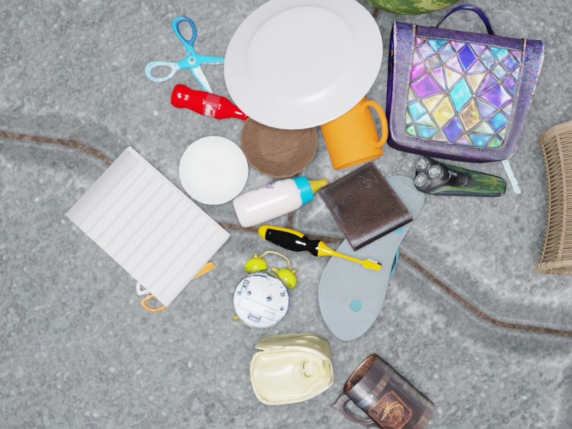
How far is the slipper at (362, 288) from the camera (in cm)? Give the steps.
Edges: (404, 175), (338, 338)
Real span across the view ≈ 26.6 cm
Span in the image = √((404 − 338)² + (338 − 175)²) = 176 px
Focal length ≈ 610 px
Depth = focal length × real span ÷ span in the image = 610 × 26.6 ÷ 176 = 92.2 cm
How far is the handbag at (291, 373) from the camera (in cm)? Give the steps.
Edges: (249, 369), (333, 369)
Real span across the view ≈ 11.9 cm
Span in the image = 333 − 249 = 84 px
Depth = focal length × real span ÷ span in the image = 610 × 11.9 ÷ 84 = 86.4 cm
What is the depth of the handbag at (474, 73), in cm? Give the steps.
Edges: (465, 4), (464, 161)
Real span across the view ≈ 22.9 cm
Span in the image = √((465 − 464)² + (161 − 4)²) = 157 px
Depth = focal length × real span ÷ span in the image = 610 × 22.9 ÷ 157 = 89.0 cm
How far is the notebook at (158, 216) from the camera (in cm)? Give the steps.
Edges: (96, 179), (197, 272)
Real span across the view ≈ 20.8 cm
Span in the image = √((197 − 96)² + (272 − 179)²) = 137 px
Depth = focal length × real span ÷ span in the image = 610 × 20.8 ÷ 137 = 92.6 cm
